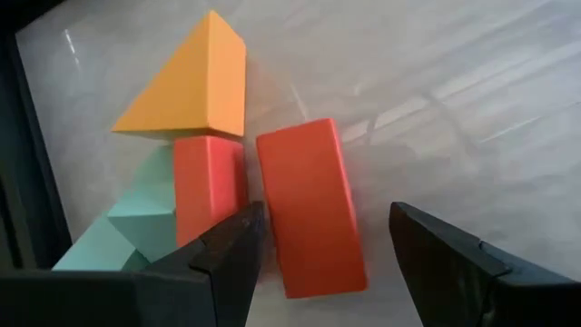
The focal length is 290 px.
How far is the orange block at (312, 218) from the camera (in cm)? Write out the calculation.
Actual span ≈ 6.0 cm
Opposite edges: (294, 126), (327, 293)
Apparent span = √((327 - 294)² + (293 - 126)²) = 170 px
Distance = focal length × actual span / apparent span = 290 × 6.0 / 170 = 10.2 cm
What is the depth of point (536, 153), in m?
0.10
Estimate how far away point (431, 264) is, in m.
0.08
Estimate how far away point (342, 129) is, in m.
0.12
